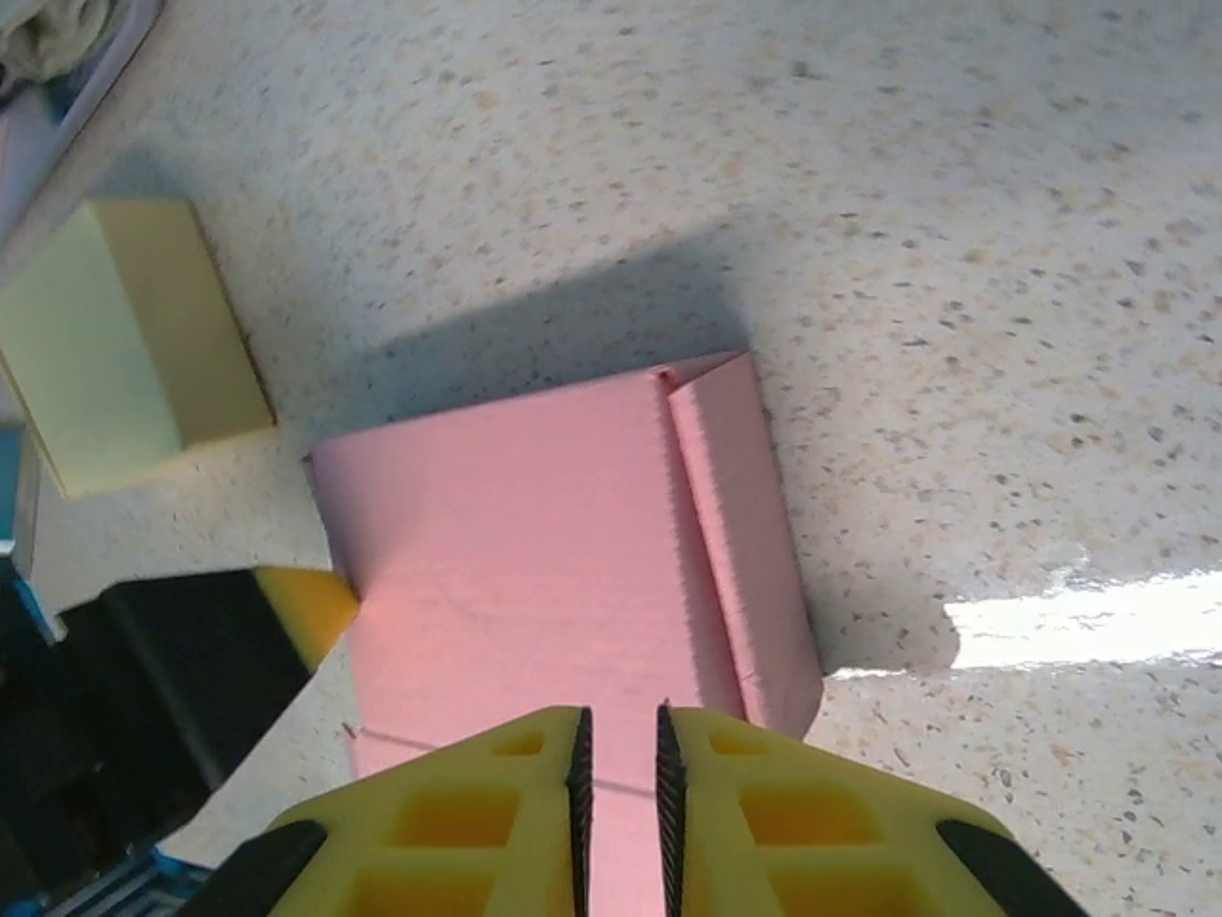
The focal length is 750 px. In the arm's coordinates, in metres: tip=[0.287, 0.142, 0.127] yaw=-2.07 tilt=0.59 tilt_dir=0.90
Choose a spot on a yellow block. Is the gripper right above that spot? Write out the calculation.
Yellow block: at (128, 371)
Spot straight below the gripper: (890, 458)
Gap right in the picture ≈ -0.294 m
Gap up in the picture ≈ -0.004 m
Picture right, in the arm's axes = (cos(yaw), sin(yaw)) = (cos(-2.07), sin(-2.07)) = (-0.479, -0.878)
Picture up, in the arm's axes = (-sin(yaw), cos(yaw)) = (0.878, -0.479)
Move = gap right × picture right + gap up × picture up = -0.294 × (-0.479, -0.878) + (-0.004) × (0.878, -0.479) = (0.137, 0.260) m
Target = tip + move = (0.287, 0.142) + (0.137, 0.260) = (0.424, 0.402) m
Distance to move = √(0.137² + 0.260²) = 0.294 m
Lined up (within 0.02 m)? 0.294 ≥ 0.02, so no
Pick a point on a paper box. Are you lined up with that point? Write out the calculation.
Paper box: at (579, 543)
Spot straight below the gripper: (890, 458)
Gap right in the picture ≈ -0.061 m
Gap up in the picture ≈ -0.020 m
Picture right, in the arm's axes = (cos(yaw), sin(yaw)) = (cos(-2.07), sin(-2.07)) = (-0.479, -0.878)
Picture up, in the arm's axes = (-sin(yaw), cos(yaw)) = (0.878, -0.479)
Move = gap right × picture right + gap up × picture up = -0.061 × (-0.479, -0.878) + (-0.020) × (0.878, -0.479) = (0.012, 0.063) m
Target = tip + move = (0.287, 0.142) + (0.012, 0.063) = (0.299, 0.205) m
Distance to move = √(0.012² + 0.063²) = 0.064 m
Lined up (within 0.02 m)? 0.064 ≥ 0.02, so no
